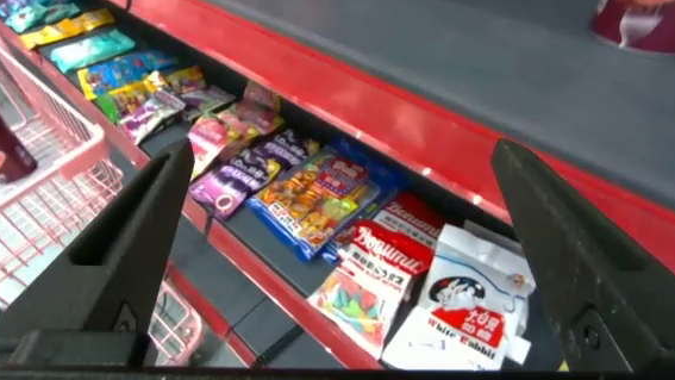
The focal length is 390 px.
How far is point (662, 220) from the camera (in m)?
0.16
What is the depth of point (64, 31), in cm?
118.9
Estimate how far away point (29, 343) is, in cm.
6.4
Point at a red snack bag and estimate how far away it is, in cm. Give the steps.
Location: (385, 260)
Endpoints: (343, 329), (397, 232)
Size in pixels = sqrt((397 - 343)^2 + (329 - 232)^2) = 111 px
Actual size: about 16.2 cm
Distance = focal length * actual size / size in pixels = 390 * 16.2 / 111 = 56.9 cm
